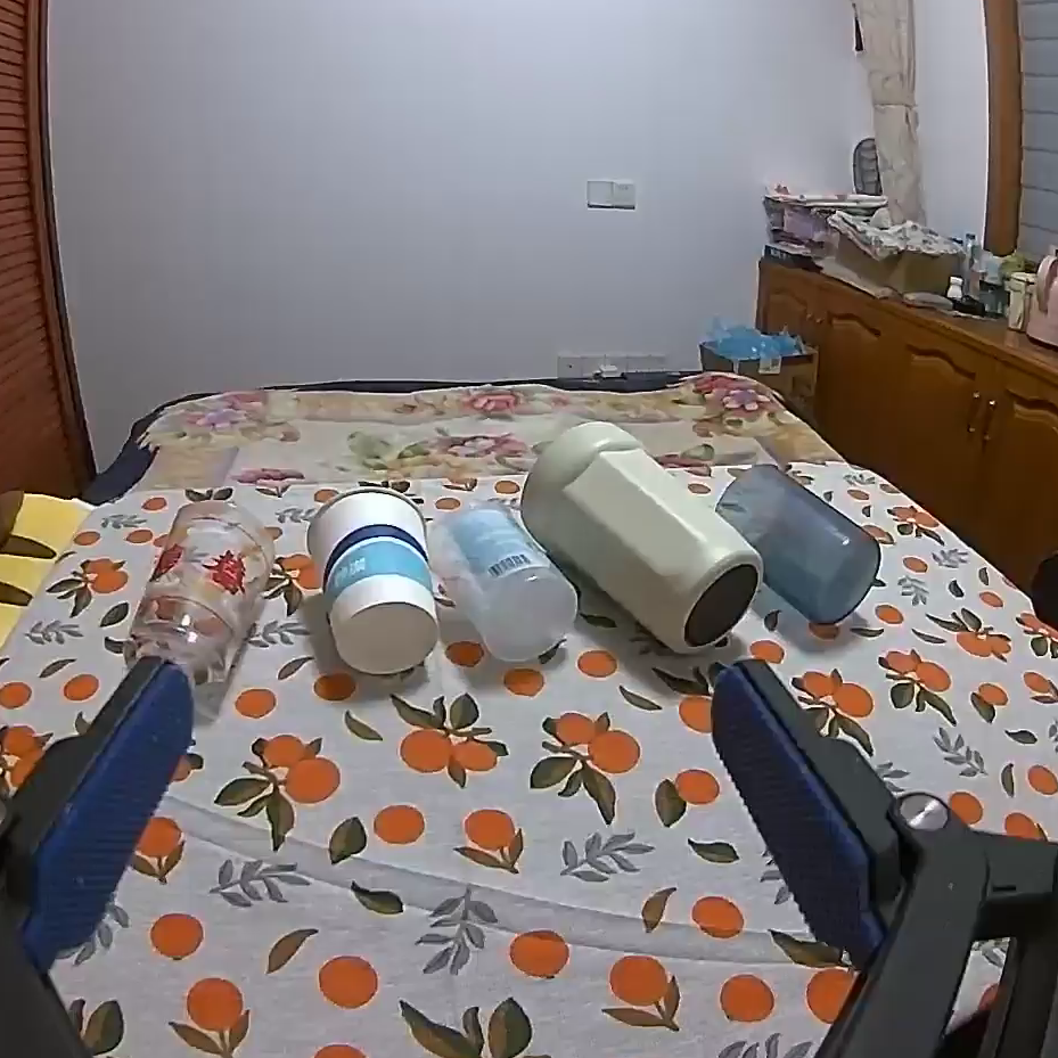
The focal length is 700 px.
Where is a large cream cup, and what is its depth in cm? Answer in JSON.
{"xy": [644, 549], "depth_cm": 35.2}
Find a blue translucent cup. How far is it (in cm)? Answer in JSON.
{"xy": [800, 543], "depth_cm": 37.2}
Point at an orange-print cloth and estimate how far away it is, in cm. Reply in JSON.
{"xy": [461, 856], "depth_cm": 24.7}
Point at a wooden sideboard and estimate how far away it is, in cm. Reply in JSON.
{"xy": [974, 390], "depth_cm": 133.5}
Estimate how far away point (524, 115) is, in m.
2.04
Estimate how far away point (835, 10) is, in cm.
192.0
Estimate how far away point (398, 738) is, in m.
0.31
